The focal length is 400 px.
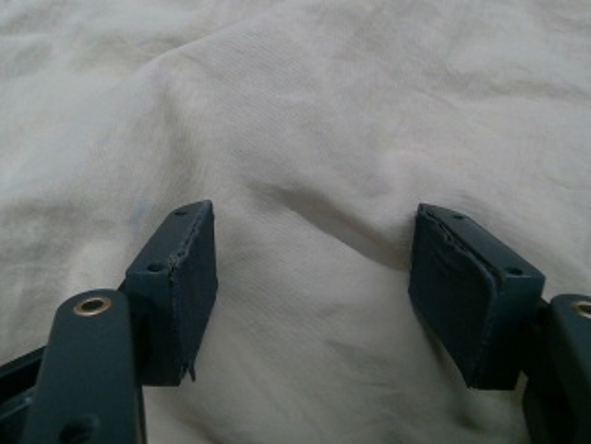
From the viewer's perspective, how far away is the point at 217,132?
0.428 ft

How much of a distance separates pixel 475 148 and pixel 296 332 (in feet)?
0.268

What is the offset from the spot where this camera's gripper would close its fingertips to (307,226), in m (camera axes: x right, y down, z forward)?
(-0.001, -0.005, 0.008)

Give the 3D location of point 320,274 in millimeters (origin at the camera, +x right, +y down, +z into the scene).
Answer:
(7, 14, 111)

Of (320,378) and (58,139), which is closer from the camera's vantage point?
(320,378)

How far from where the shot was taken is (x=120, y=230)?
12.2cm

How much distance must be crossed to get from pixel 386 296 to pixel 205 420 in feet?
0.180

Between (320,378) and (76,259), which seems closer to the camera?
(320,378)

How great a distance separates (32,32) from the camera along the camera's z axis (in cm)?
15.8

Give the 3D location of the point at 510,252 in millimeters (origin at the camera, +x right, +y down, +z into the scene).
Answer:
(41, 6, 78)

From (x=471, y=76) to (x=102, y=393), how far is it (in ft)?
0.508

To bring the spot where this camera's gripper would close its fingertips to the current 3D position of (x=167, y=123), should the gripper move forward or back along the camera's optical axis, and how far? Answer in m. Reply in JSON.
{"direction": "forward", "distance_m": 0.032}

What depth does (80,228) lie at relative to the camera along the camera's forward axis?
0.399ft

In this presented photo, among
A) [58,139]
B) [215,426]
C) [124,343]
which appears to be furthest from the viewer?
[58,139]

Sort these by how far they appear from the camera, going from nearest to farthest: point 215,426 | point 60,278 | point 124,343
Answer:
point 124,343 < point 215,426 < point 60,278

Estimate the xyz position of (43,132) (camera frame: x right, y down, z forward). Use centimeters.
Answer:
(-9.5, -3.4, 14.7)

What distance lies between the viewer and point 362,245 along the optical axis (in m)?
0.117

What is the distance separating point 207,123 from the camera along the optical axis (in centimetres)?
13.4

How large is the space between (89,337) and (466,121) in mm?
138

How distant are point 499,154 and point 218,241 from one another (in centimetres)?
9.4

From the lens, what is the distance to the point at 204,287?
90 millimetres

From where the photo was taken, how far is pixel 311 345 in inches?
3.94

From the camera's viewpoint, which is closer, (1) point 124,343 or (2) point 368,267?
(1) point 124,343

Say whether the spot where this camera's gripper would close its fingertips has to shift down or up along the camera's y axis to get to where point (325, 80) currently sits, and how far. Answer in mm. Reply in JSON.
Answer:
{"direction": "up", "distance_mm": 56}

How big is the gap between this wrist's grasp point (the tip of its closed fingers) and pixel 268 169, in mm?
27

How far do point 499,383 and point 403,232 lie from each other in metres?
0.046

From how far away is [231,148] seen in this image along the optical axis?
12.7 centimetres
